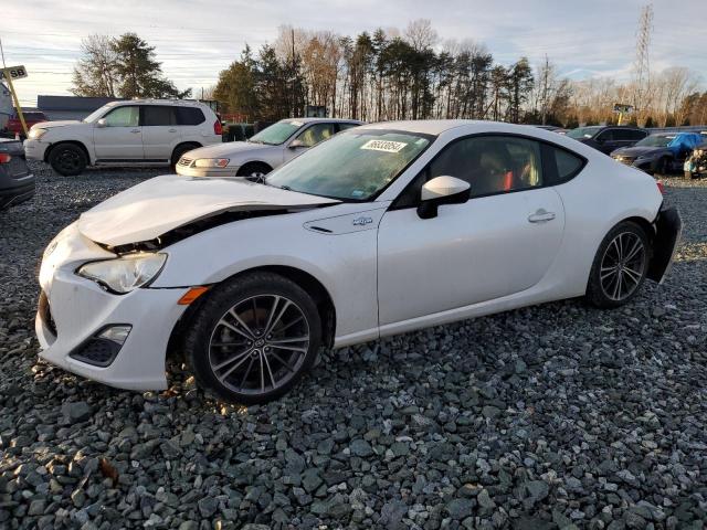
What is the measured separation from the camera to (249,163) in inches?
370

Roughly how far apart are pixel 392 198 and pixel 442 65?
2363 inches

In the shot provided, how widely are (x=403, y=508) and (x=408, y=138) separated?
2323 mm

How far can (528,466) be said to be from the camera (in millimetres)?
2449

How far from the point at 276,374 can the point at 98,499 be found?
1.03 m

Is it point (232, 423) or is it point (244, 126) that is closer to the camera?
point (232, 423)

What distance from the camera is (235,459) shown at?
8.01 ft

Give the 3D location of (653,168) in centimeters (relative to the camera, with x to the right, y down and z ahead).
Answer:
(990, -319, 1750)

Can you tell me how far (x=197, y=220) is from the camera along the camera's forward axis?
9.02ft

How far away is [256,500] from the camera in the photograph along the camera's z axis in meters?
2.19

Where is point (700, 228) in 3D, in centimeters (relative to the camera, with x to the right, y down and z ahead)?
(543, -58, 828)

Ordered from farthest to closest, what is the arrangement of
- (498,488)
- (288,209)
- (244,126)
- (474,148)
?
(244,126) > (474,148) > (288,209) > (498,488)

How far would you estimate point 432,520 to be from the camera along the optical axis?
83.2 inches

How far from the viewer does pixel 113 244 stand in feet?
8.97

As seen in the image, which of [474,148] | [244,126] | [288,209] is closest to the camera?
[288,209]

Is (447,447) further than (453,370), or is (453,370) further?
(453,370)

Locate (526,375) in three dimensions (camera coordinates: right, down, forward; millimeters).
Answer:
(1067, 685, 3271)

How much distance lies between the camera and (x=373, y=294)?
9.96 ft

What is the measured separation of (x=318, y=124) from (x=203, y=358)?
326 inches

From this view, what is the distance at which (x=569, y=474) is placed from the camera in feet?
7.87

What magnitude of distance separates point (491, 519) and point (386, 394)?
1.00 metres

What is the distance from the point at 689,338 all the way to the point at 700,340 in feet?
0.23

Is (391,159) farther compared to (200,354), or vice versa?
(391,159)
